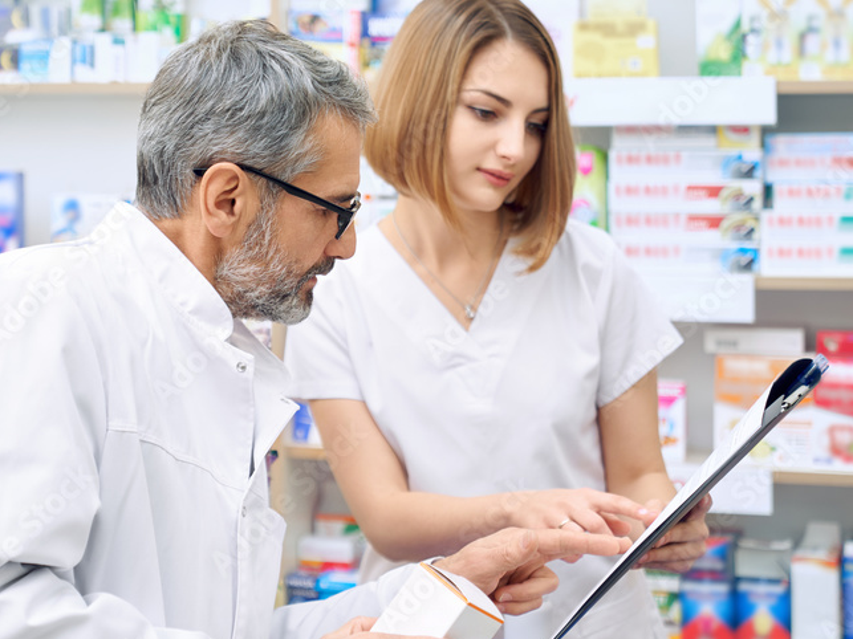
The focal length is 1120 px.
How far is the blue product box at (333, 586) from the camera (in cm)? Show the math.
Opposite edges: (315, 589), (356, 572)
Real size: about 11.5 cm
Size in the image = sqrt((356 - 315)^2 + (589 - 572)^2) = 44 px
Depth = focal length * real size / size in the image = 1120 * 11.5 / 44 = 292.7 cm
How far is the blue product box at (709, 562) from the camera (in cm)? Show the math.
Opposite edges: (680, 575), (732, 575)
Real size: about 13.9 cm
Size in the image = 732 - 680 = 52 px
Depth = focal length * real size / size in the image = 1120 * 13.9 / 52 = 299.4 cm
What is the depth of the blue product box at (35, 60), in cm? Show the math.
Opposite edges: (36, 39), (36, 82)
Real size: about 12.5 cm
Size in the image = 82 - 39 = 43 px
Depth = focal length * real size / size in the image = 1120 * 12.5 / 43 = 325.6 cm
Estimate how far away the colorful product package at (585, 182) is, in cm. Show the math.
Opposite edges: (588, 145), (588, 224)
Real size: about 21.0 cm
Size in the image = 224 - 145 = 79 px
Depth = focal length * real size / size in the image = 1120 * 21.0 / 79 = 297.7 cm
